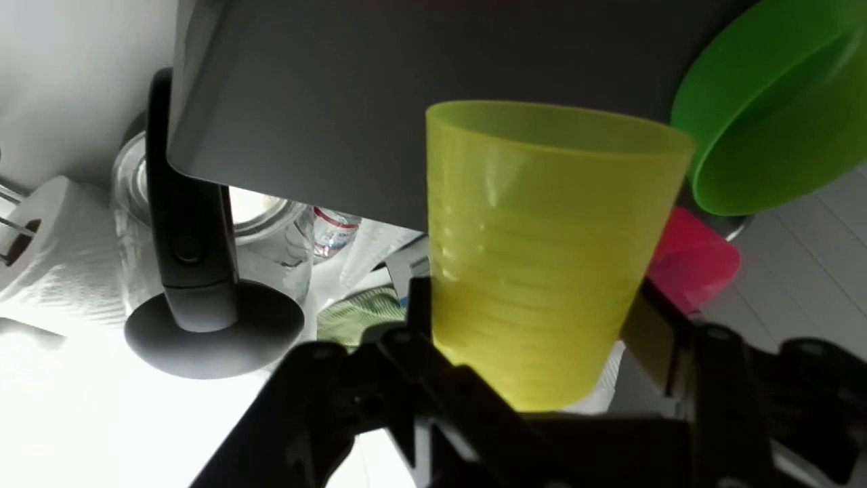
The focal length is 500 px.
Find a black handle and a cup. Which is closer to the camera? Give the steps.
Black handle: at (193, 223), depth ≈ 28.0 cm
Cup: at (542, 258), depth ≈ 11.9 cm
Depths: 11.9 < 28.0
Answer: cup
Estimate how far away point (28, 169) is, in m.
0.404
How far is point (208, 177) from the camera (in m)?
0.217
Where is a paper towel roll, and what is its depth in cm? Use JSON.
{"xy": [68, 244], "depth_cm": 37.7}
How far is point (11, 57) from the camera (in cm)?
33.3
